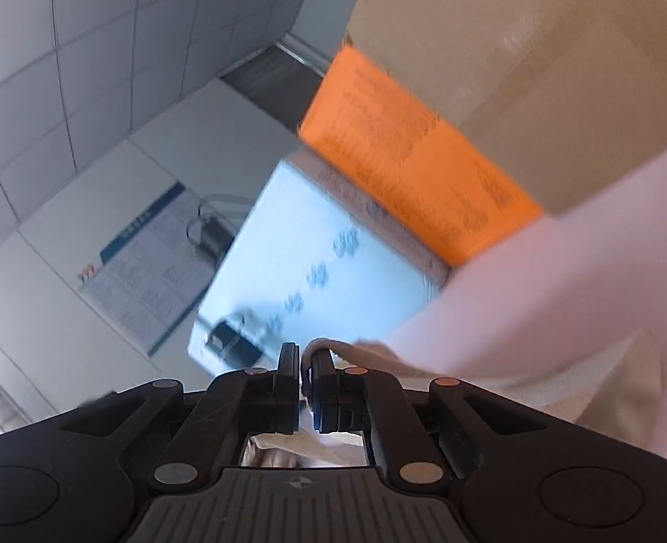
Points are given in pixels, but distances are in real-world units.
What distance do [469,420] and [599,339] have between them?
21.6 centimetres

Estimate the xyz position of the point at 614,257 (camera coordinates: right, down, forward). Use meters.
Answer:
(0.212, -0.008, 0.264)

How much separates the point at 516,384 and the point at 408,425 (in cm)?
24.5

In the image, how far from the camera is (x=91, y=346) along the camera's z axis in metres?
2.335

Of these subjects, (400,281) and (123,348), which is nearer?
(400,281)

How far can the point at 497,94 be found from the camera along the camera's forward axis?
317 mm

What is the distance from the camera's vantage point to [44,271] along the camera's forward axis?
234.1 cm

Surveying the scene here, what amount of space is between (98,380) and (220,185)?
1.753 metres

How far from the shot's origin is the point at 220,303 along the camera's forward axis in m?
0.798

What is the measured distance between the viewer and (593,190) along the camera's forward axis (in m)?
0.330

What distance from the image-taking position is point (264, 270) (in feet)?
2.231

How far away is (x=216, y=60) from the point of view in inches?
130.63

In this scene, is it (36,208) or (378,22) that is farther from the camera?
(36,208)

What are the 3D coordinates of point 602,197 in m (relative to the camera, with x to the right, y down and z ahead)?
(0.249, -0.064, 0.323)

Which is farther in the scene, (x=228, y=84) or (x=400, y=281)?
(x=228, y=84)

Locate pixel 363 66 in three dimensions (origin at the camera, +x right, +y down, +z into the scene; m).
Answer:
(0.036, -0.219, 0.412)

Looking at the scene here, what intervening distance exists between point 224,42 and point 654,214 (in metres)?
3.780

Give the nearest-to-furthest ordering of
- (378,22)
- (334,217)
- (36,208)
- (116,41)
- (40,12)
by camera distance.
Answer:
(378,22) → (334,217) → (40,12) → (116,41) → (36,208)

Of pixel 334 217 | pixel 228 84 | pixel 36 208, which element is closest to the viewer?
pixel 334 217

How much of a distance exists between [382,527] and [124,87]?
10.299 ft

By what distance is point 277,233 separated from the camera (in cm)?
61.7

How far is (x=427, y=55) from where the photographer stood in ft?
1.072

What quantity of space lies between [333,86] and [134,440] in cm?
46.8
